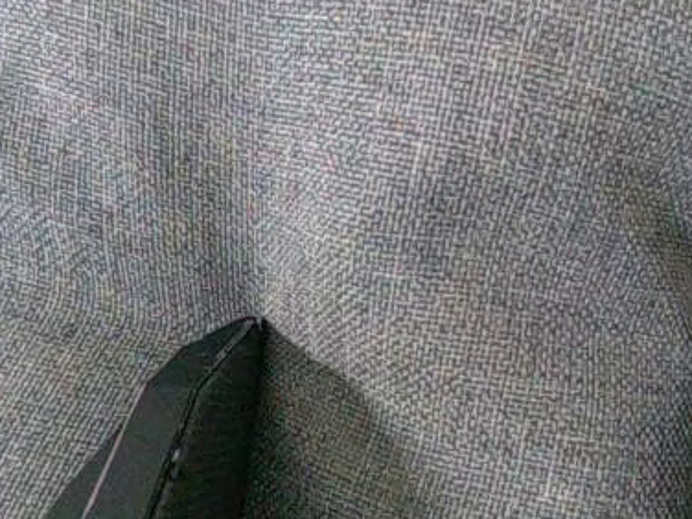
Need the closer of the point at x=446, y=208 and the point at x=164, y=321 to the camera. Answer in a sentence.
The nearer to the camera, of the point at x=446, y=208 and the point at x=164, y=321, is the point at x=446, y=208.
Which is closest to the camera between the point at x=6, y=173 and the point at x=427, y=15? Answer in a sentence.
Comparing the point at x=6, y=173 with the point at x=427, y=15, the nearer to the camera is the point at x=427, y=15.
How far are the point at x=665, y=267 and the point at x=427, y=15 from each other? Answer in a sentence.
The segment joining the point at x=665, y=267 and the point at x=427, y=15 has a length of 1.7 inches.
Is the point at x=665, y=267 in excess of 2 inches from the lens? Answer yes or no.
yes
